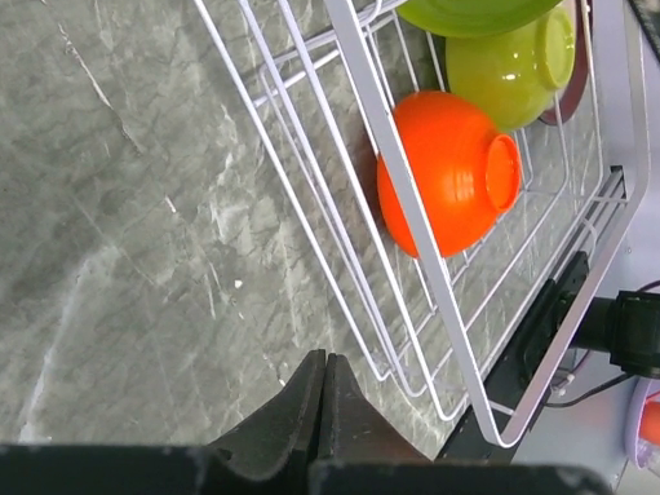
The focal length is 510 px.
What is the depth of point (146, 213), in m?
0.238
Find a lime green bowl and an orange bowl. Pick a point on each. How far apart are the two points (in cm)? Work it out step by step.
Lime green bowl: pixel (447, 13), depth ≈ 30.8 cm
Orange bowl: pixel (464, 164), depth ≈ 30.2 cm
Gap across the image ≈ 9.6 cm
Depth gap = 30.8 - 30.2 = 0.6 cm
Distance = sqrt(gap across the image^2 + depth gap^2) = sqrt(9.6^2 + 0.6^2) = 9.6 cm
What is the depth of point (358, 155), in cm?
33.4
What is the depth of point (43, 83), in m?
0.201
